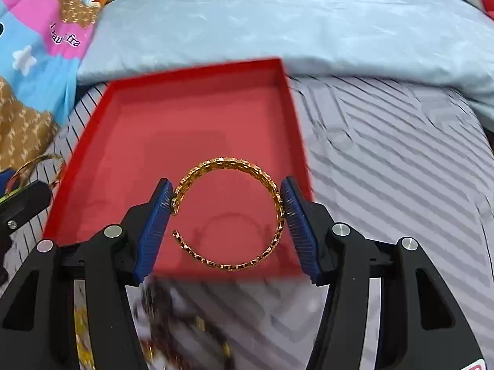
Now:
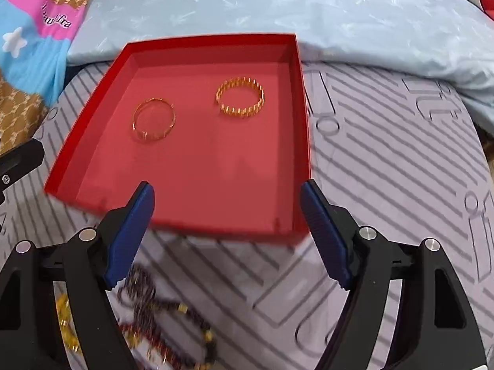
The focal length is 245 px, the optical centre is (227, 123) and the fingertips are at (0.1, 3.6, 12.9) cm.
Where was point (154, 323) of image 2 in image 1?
[171, 339]
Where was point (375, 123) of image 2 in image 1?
[385, 133]
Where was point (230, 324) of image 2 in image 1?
[249, 337]
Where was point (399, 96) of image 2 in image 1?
[407, 105]
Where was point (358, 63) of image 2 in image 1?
[366, 75]
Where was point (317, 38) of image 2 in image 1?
[324, 52]
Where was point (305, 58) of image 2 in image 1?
[314, 73]
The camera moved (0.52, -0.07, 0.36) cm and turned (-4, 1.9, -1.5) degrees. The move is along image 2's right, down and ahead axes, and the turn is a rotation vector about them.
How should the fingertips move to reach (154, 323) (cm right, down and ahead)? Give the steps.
Same point in image 1: (171, 339)
Lens distortion: too large to triangulate
Depth ~ 14.4 cm
Right of the camera ~ -6.0 cm
Down from the camera ~ 16.5 cm
From the fingertips = (right, down, depth) - fingertips = (-6.0, 16.5, 14.4) - (0.1, 3.6, 12.9) = (-6.1, 12.9, 1.5) cm
Between the fingers? no
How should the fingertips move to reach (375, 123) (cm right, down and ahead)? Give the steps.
Same point in image 1: (385, 133)
Lens distortion: too large to triangulate
Depth ~ 24.0 cm
Right of the camera ~ 16.7 cm
Down from the camera ~ 0.0 cm
From the fingertips = (right, down, depth) - fingertips = (16.7, 0.0, 24.0) - (0.1, 3.6, 12.9) = (16.6, -3.6, 11.1) cm
Between the fingers? no
